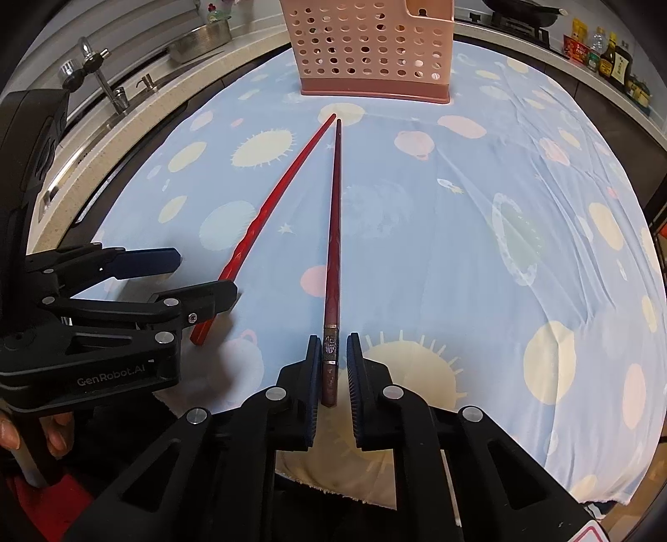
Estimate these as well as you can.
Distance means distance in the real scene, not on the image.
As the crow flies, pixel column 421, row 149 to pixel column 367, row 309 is 0.142 metres.
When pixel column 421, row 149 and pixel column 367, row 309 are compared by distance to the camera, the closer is pixel column 367, row 309.
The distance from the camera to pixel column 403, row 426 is 0.062 metres.
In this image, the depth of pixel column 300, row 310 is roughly 0.137 metres.
